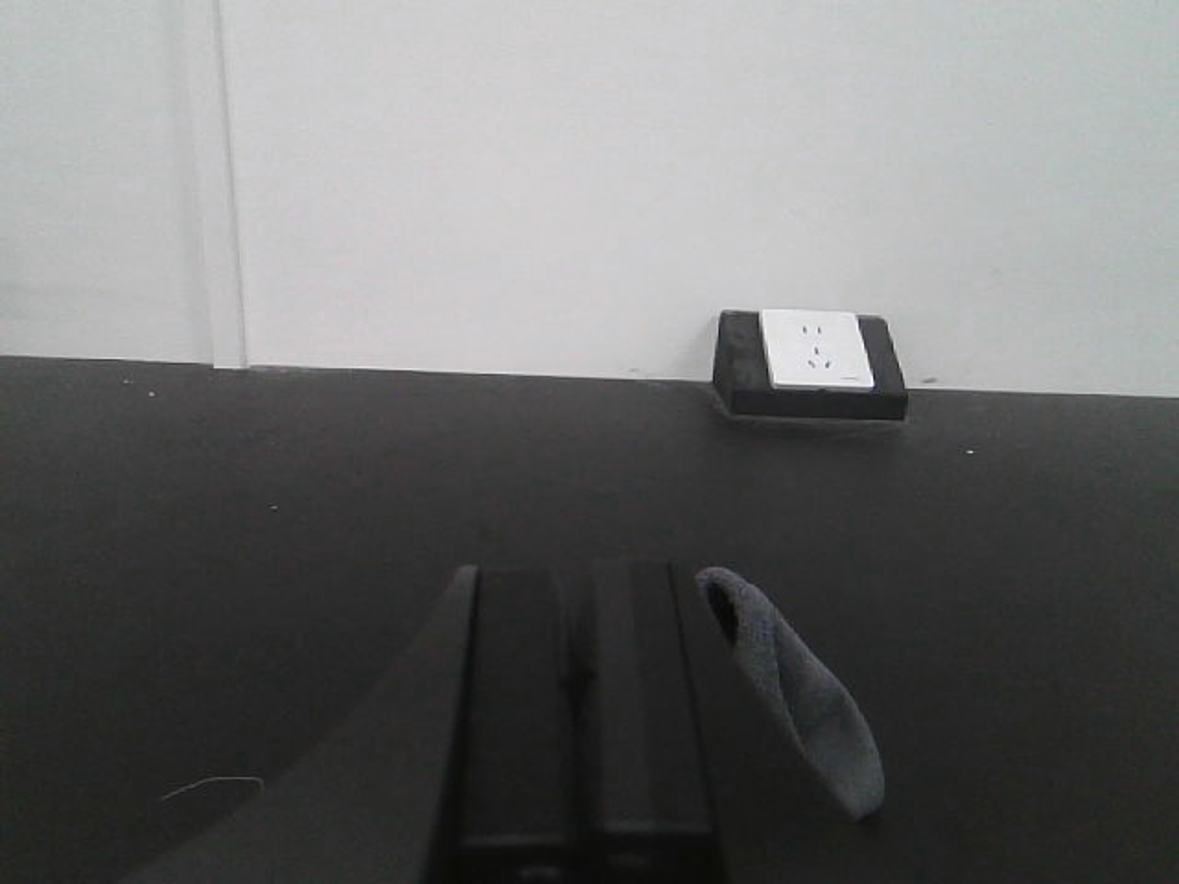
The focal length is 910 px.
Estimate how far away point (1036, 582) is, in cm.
52.0
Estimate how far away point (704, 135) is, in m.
0.767
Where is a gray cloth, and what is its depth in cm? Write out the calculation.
Pixel: (802, 697)
Endpoints: (719, 567), (880, 808)
Apparent size = √((880 − 719)² + (808 − 567)²) = 290 px
Physical size ≈ 10.5 cm
Depth = focal length × physical size / apparent size = 910 × 10.5 / 290 = 32.9 cm
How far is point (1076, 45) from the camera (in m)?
0.754
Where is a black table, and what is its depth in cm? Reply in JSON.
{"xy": [223, 555], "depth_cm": 50.1}
